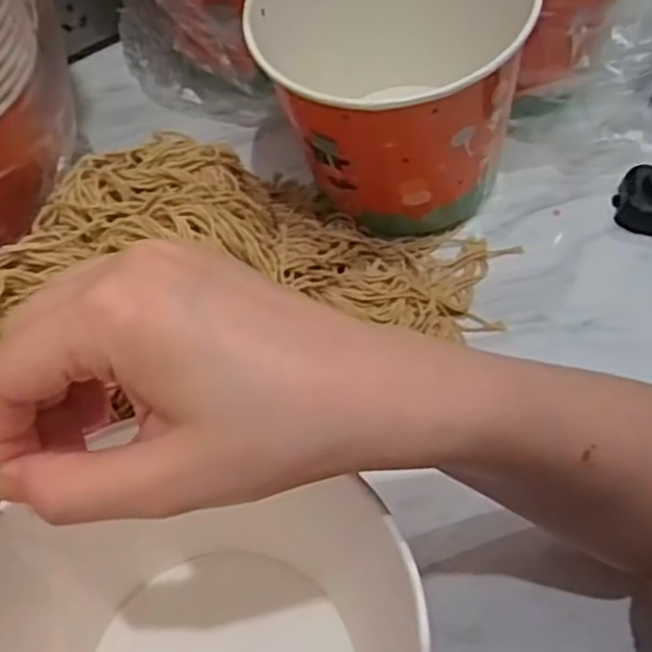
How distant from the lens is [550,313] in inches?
19.38

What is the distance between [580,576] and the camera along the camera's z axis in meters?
0.401

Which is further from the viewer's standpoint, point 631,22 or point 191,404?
point 631,22

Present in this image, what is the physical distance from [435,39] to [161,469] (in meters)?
0.502

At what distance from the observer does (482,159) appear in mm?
471

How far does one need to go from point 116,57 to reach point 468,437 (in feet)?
1.647

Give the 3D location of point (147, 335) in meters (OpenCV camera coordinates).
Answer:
(-0.048, 0.003, 0.208)

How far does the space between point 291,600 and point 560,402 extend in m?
0.186

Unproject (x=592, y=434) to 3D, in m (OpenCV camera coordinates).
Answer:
(0.096, 0.039, 0.280)

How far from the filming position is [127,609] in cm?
37.8

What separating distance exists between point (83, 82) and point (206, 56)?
12.2cm

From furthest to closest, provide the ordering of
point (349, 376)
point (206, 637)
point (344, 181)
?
point (344, 181) → point (206, 637) → point (349, 376)

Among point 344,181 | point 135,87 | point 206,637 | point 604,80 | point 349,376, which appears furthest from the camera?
point 135,87

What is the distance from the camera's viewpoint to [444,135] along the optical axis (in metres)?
0.437

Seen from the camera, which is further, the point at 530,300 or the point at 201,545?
the point at 530,300

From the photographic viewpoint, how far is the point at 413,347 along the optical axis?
9.86 inches

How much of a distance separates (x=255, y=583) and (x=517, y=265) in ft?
0.874

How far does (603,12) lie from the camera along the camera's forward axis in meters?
0.492

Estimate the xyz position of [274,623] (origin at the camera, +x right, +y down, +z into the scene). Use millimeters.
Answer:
(-25, 147, 381)

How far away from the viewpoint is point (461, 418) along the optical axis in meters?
0.242

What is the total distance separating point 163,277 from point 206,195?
21.0 cm

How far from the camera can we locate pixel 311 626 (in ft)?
1.247

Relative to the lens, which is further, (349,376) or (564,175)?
(564,175)
